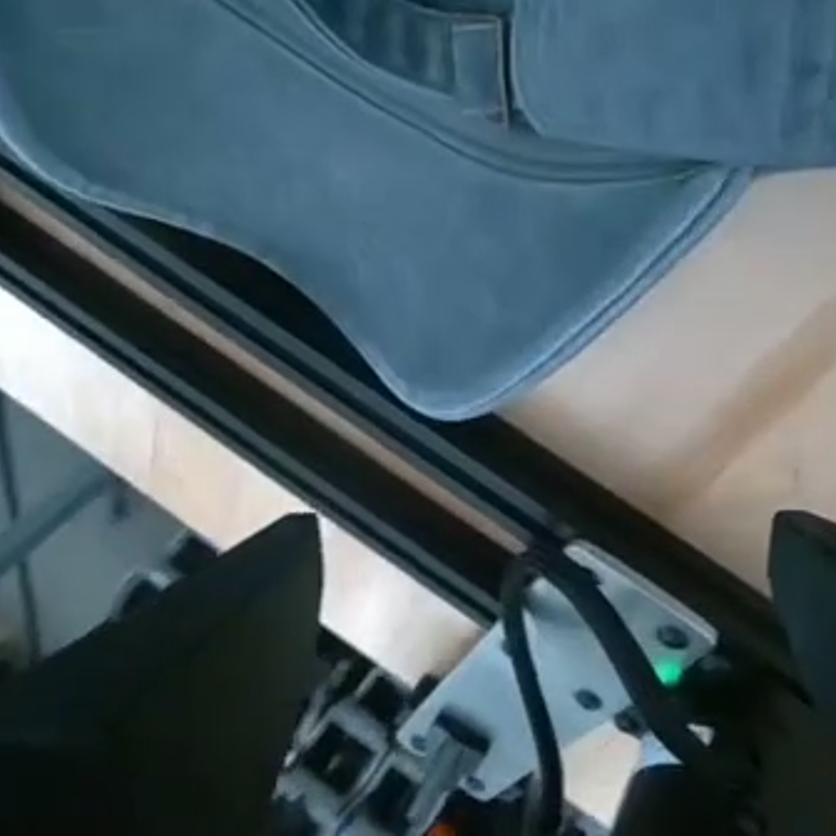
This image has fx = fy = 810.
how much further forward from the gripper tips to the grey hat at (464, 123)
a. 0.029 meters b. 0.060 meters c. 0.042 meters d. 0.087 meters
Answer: d.
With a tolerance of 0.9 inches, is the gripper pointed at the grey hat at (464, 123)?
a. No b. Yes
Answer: a.
